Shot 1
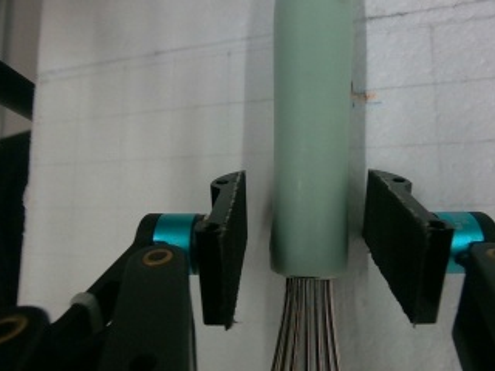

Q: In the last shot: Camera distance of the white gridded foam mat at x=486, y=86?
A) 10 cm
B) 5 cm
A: A
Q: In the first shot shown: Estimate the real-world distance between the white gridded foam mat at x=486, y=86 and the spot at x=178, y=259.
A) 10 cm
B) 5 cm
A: A
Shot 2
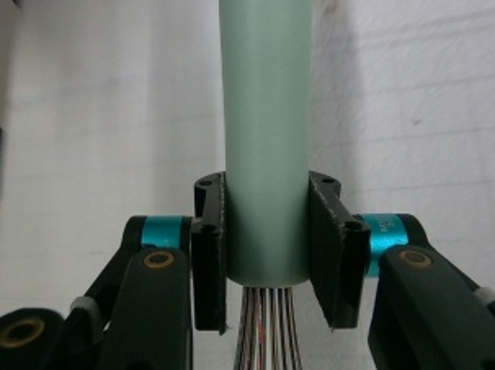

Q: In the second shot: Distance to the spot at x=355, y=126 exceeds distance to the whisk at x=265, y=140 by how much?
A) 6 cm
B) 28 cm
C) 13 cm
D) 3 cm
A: A
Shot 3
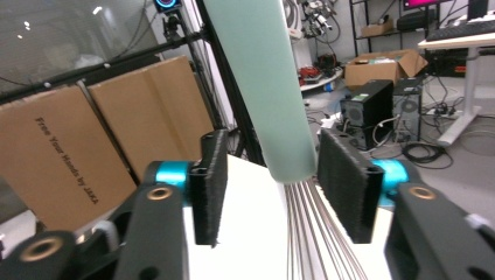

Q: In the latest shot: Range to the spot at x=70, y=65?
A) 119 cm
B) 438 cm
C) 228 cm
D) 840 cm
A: C
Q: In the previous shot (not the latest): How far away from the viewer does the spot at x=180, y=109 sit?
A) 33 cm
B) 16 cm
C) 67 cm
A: B
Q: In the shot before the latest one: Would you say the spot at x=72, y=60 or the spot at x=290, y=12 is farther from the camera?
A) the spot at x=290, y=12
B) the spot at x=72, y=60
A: B
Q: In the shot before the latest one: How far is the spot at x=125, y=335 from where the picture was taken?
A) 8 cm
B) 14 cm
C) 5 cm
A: C
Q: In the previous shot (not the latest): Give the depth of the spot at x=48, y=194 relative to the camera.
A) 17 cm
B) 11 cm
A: A
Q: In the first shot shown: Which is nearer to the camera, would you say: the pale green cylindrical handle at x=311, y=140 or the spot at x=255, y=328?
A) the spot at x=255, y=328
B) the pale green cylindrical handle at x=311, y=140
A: B
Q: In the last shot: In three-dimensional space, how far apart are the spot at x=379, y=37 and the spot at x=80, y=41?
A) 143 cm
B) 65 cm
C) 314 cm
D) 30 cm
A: C
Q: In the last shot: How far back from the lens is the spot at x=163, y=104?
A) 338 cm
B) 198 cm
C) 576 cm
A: B
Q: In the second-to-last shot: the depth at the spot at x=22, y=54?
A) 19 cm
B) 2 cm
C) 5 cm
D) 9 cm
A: A
